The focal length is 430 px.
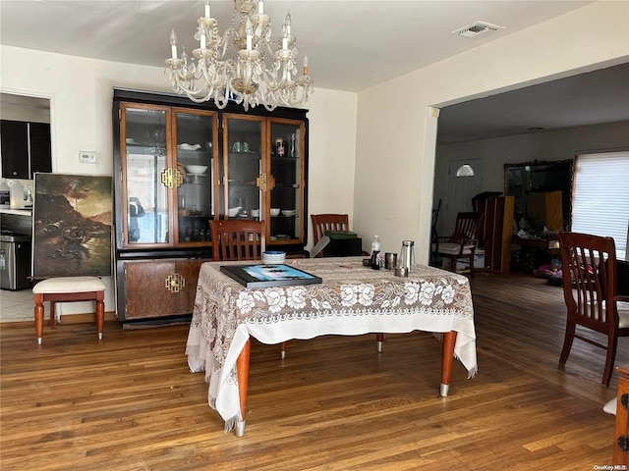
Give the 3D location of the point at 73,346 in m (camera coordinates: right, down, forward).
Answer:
(-1.88, 0.87, 3.32)

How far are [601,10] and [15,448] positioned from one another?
153 inches

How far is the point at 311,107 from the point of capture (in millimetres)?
4785

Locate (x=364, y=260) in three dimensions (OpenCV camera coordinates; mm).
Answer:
(347, 175, 2986)

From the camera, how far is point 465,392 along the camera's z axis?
8.74 ft

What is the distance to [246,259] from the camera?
3209 mm

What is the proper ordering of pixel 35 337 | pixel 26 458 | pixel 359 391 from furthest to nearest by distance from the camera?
pixel 35 337 > pixel 359 391 > pixel 26 458

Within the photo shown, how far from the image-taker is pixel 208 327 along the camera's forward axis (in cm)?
243

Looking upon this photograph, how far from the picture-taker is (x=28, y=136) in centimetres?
578

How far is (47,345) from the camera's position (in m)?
3.33

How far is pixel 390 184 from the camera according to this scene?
445cm

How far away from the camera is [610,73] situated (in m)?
3.93

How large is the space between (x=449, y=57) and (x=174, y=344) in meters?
3.29

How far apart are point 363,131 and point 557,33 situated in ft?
7.74

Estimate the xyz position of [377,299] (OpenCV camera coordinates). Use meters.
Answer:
(0.35, 0.35, 2.35)

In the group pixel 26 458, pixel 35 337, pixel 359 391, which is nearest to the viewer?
pixel 26 458

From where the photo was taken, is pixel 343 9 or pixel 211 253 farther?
pixel 211 253

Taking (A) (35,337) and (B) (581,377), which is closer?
(B) (581,377)

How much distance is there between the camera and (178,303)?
12.6 feet

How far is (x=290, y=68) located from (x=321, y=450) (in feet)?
6.44

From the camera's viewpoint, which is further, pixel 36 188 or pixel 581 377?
pixel 36 188

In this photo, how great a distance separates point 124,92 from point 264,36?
71.0 inches

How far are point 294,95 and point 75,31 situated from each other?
184 centimetres
